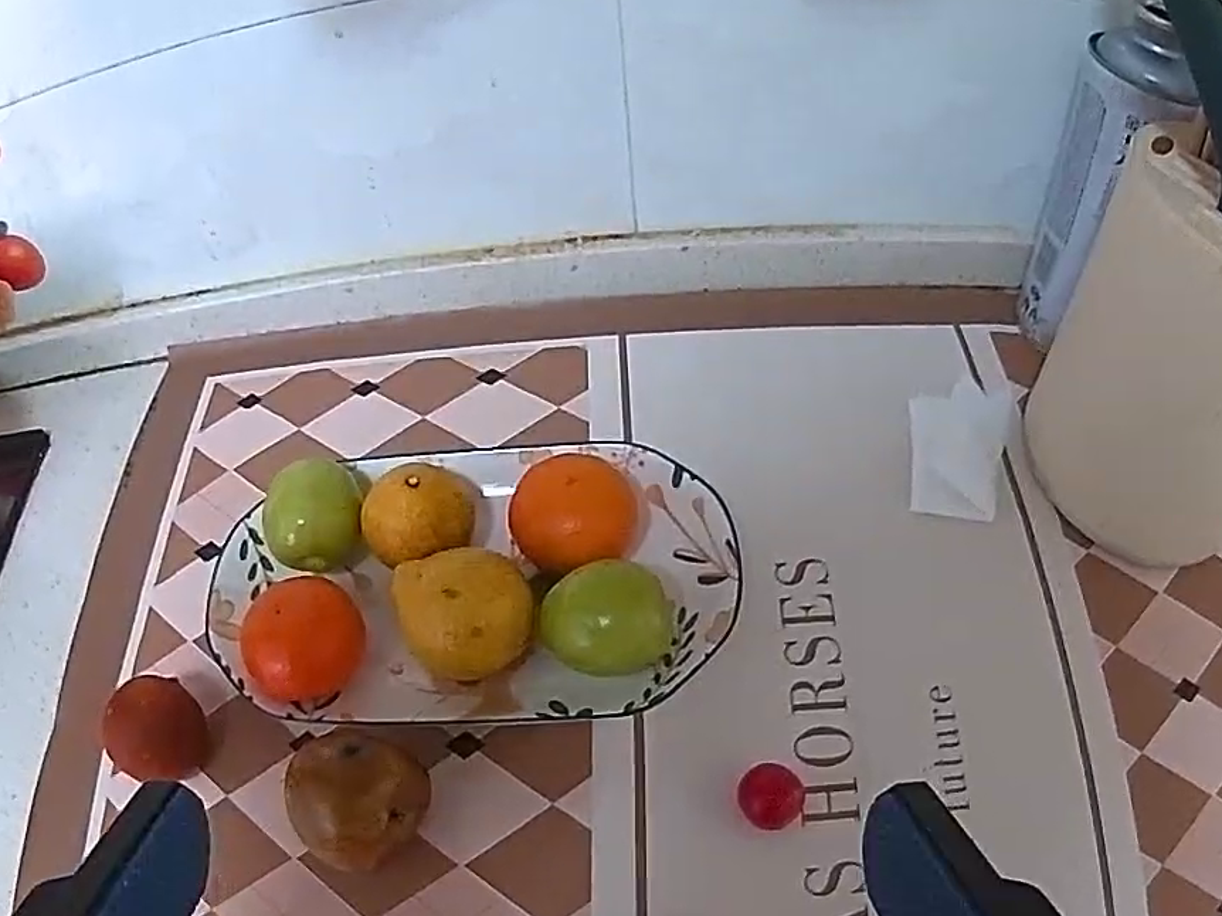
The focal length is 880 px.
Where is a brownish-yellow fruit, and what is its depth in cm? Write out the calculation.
Location: (357, 800)
Endpoints: (282, 788), (424, 814)
Size in pixels = √((424 − 282)² + (814 − 788)²) = 144 px
True size ≈ 6.3 cm
Distance = focal length × true size ÷ size in pixels = 880 × 6.3 ÷ 144 = 38.5 cm
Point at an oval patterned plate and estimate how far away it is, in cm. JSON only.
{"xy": [726, 562], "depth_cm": 42.5}
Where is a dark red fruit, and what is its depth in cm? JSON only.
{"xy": [155, 726], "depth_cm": 39.5}
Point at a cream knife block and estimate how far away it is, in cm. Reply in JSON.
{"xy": [1191, 377], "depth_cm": 31.5}
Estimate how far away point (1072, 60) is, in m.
0.391
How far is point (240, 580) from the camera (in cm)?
46.5
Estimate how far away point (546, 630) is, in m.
0.401
